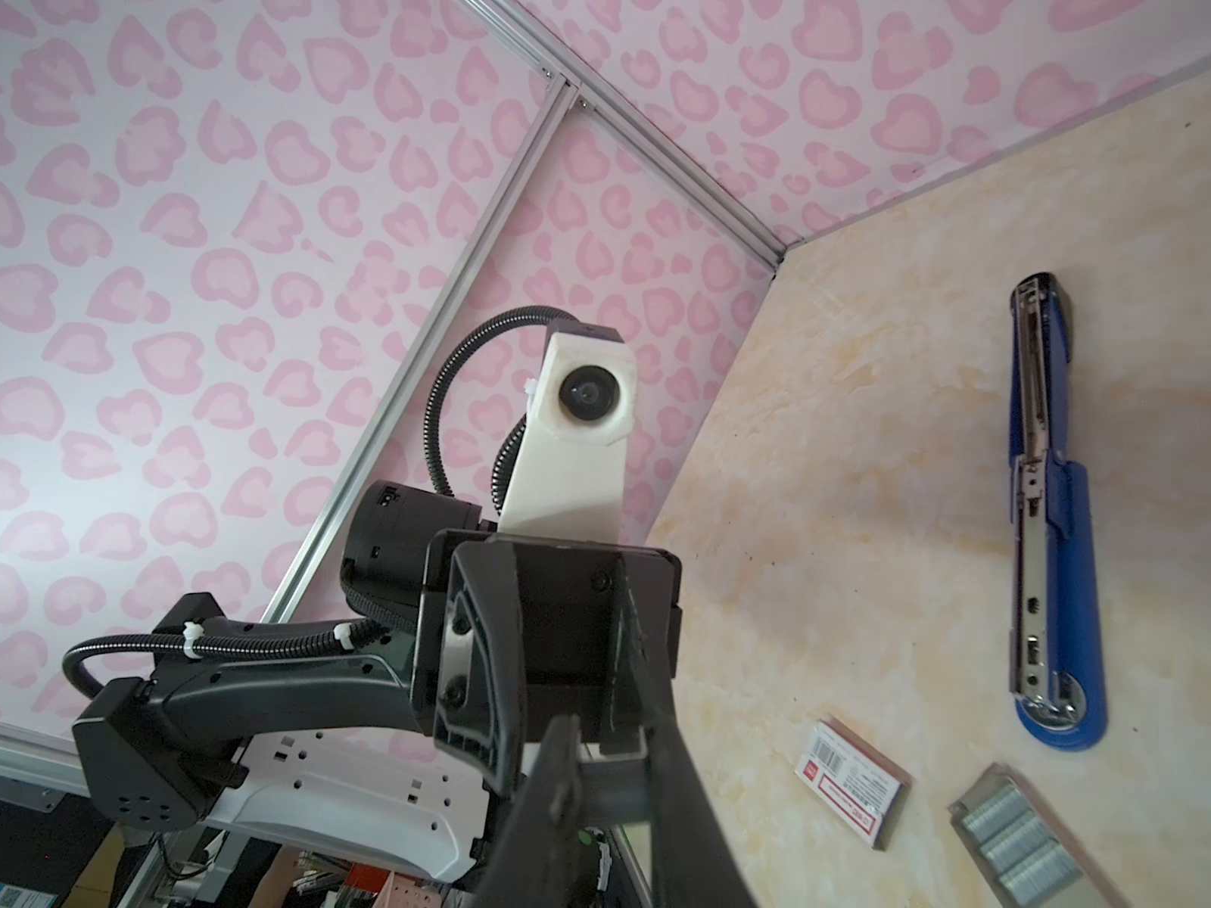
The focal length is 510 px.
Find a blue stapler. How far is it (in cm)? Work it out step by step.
Pixel: (1059, 511)
Edge pixels: (1027, 278), (1062, 749)
Size in pixels = sqrt((1062 - 1027)**2 + (749 - 278)**2) = 472 px
True size ~ 28.7 cm
Depth = focal length * true size / size in pixels = 510 * 28.7 / 472 = 31.0 cm
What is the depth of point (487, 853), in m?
0.41
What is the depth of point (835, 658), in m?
0.39
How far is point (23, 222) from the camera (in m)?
0.57
